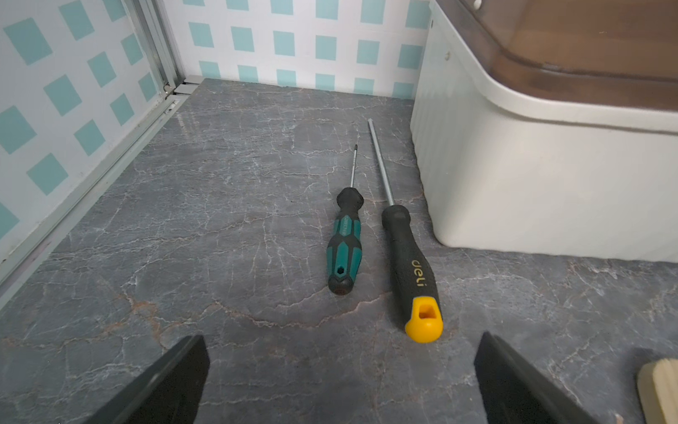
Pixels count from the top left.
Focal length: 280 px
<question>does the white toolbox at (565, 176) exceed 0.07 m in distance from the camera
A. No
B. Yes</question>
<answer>B.</answer>
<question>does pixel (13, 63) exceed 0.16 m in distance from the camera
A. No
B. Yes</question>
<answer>B.</answer>
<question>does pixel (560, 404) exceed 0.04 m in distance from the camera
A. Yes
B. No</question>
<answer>A.</answer>
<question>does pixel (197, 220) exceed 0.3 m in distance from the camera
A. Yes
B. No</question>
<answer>B.</answer>
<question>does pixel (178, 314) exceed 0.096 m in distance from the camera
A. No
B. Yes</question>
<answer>B.</answer>
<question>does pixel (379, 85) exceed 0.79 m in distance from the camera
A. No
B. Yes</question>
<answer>A.</answer>
